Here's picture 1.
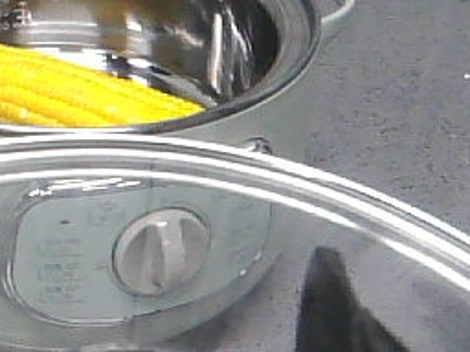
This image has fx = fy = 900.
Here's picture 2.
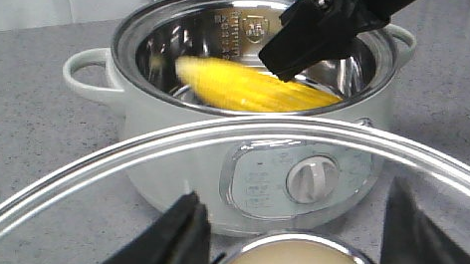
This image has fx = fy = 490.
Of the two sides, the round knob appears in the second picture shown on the right.
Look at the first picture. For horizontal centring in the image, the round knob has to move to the right.
